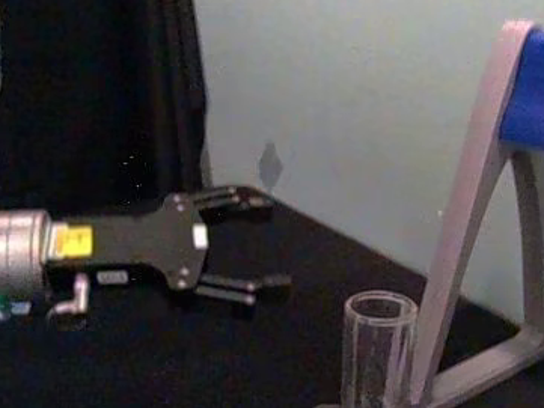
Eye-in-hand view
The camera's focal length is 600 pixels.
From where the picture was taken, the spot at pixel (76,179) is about 0.992 m away.
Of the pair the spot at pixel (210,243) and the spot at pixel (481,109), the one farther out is the spot at pixel (210,243).
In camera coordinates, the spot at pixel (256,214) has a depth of 0.424 m.
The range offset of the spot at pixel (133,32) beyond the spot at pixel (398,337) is 0.847 m.
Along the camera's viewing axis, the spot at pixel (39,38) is 0.915 m out.
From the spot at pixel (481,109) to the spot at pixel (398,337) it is 0.273 m.
